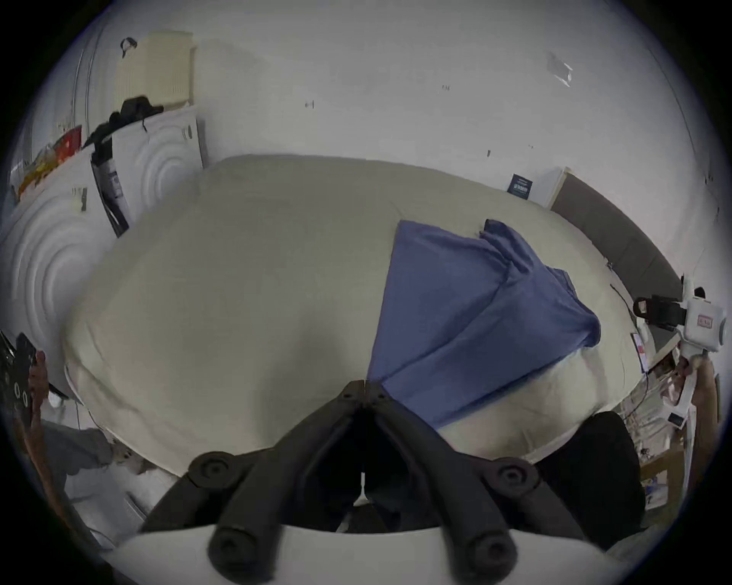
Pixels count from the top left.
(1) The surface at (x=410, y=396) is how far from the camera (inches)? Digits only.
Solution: 9.1
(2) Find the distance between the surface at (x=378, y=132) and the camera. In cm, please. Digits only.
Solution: 88.7
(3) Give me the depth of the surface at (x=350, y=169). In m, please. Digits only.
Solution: 0.752
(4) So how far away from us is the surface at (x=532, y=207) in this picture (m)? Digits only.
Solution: 0.915
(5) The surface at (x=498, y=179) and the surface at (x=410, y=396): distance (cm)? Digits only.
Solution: 136.3
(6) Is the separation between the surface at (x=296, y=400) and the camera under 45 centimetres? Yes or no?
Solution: Yes
